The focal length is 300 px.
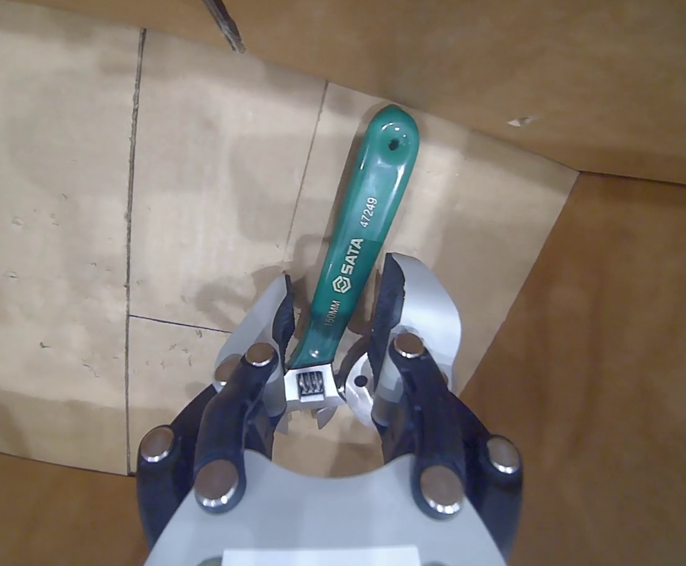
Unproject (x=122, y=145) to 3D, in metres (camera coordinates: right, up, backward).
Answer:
(-0.079, 0.049, -0.100)

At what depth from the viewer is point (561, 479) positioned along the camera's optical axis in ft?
0.339

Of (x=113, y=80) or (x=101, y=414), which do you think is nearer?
(x=113, y=80)

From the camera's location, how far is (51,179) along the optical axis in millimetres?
100

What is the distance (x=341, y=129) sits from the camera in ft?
0.347

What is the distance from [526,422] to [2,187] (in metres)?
0.227

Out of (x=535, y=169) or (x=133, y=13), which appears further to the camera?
(x=535, y=169)

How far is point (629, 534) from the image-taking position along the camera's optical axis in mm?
79

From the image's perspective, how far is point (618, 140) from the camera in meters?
0.073

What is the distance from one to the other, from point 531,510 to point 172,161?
19.0 centimetres

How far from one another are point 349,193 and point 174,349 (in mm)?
107

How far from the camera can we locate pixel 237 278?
125 mm

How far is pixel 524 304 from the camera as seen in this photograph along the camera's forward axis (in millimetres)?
139

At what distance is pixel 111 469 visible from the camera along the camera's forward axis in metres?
0.160

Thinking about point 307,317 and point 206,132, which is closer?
point 206,132

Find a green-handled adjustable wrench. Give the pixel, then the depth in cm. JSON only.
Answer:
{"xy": [359, 239], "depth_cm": 11.5}

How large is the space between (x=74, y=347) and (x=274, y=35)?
0.152 meters

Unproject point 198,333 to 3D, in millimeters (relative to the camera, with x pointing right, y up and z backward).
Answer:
(-68, -24, -133)
